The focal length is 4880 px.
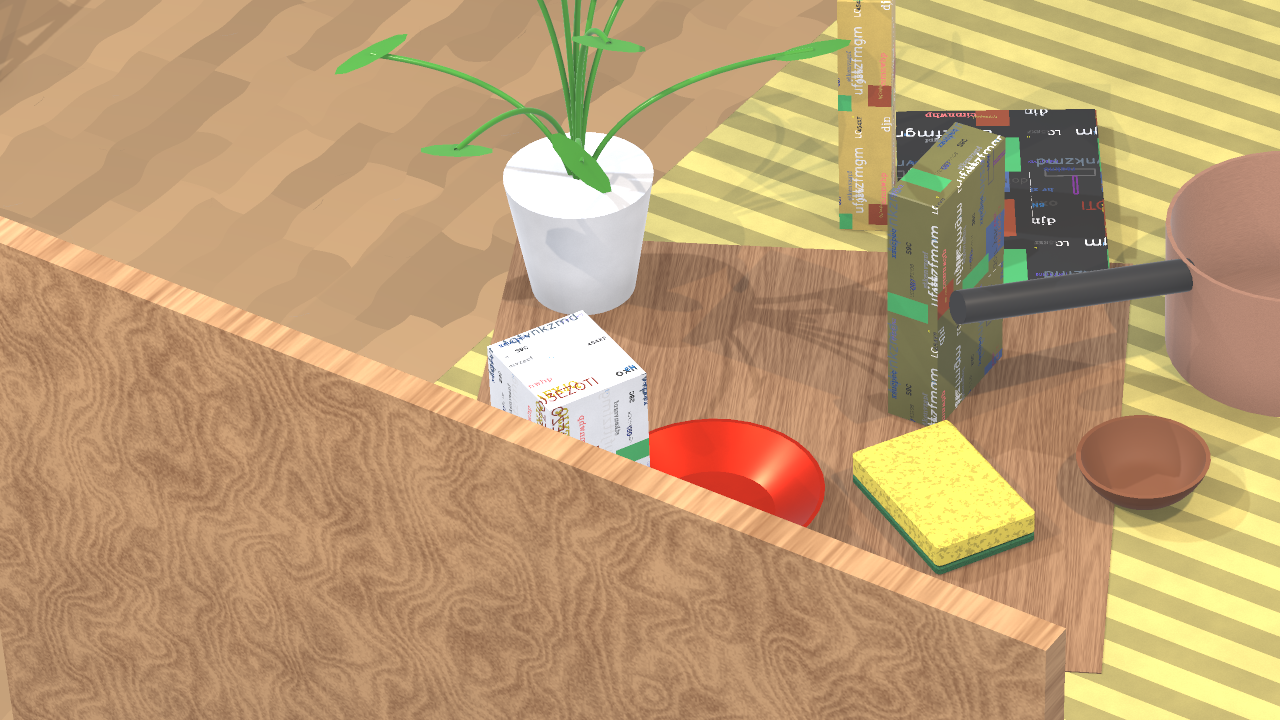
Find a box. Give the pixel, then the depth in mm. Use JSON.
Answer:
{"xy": [866, 112], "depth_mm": 3291}

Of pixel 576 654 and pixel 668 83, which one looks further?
pixel 668 83

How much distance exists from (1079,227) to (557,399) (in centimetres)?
57.0

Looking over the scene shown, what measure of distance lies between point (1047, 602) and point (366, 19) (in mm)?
1873

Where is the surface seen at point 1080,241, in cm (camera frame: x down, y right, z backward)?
(-8.0, 29.8, -330.8)

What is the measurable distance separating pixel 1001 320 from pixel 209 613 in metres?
0.669

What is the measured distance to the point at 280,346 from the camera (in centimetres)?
262.2

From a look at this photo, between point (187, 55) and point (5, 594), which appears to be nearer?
point (5, 594)

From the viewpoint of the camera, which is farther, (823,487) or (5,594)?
(823,487)

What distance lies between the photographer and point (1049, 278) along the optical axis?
3.111 meters

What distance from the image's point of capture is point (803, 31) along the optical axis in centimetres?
472.2

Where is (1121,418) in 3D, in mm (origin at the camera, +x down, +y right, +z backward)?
(38, 309, -3132)

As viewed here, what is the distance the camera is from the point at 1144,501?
10.072 feet

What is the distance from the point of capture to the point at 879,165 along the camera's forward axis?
10.881 feet

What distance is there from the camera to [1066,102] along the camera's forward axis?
3467mm

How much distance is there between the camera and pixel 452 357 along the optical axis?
4.326 m

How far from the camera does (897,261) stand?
3108 millimetres

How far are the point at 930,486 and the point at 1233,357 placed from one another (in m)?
0.227
